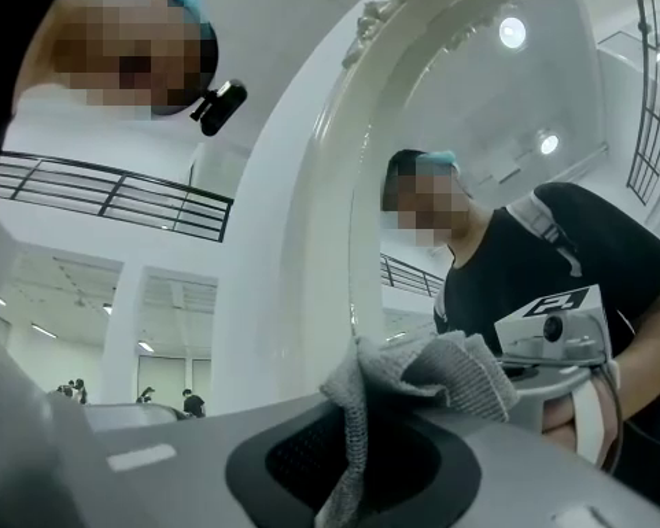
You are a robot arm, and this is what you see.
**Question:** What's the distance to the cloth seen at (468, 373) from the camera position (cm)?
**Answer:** About 7.4 cm.

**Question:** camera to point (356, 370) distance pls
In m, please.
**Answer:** Its depth is about 0.086 m.

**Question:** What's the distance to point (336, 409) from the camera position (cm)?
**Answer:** That's 7.7 cm.

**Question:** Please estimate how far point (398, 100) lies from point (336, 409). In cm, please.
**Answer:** roughly 25.0 cm

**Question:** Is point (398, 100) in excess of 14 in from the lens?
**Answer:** no

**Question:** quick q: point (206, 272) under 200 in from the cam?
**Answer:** yes

